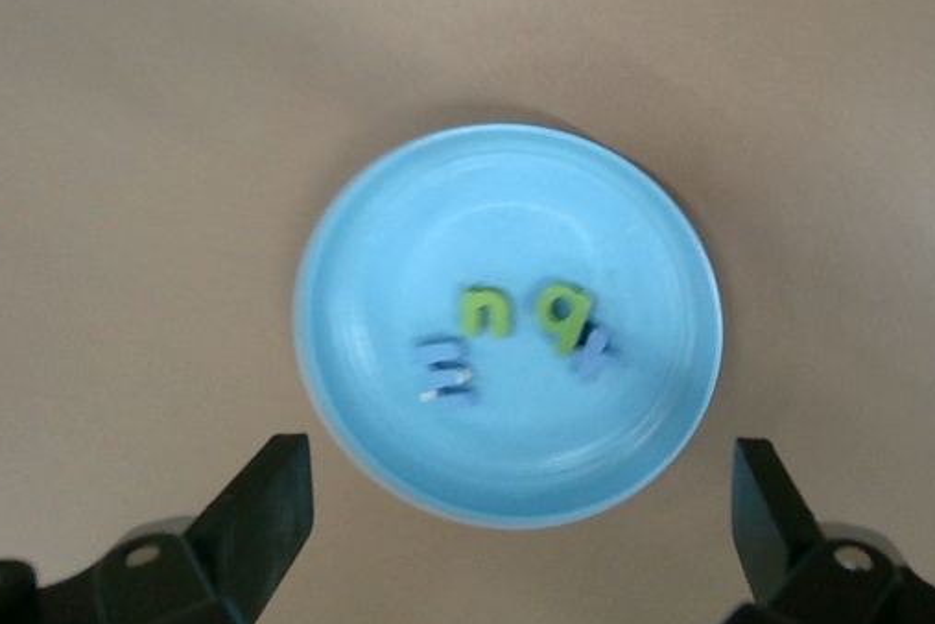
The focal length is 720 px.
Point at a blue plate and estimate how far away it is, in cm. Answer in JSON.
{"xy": [517, 209], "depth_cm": 34.3}
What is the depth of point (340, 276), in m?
0.343
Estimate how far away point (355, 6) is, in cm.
33.1
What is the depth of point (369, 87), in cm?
33.9
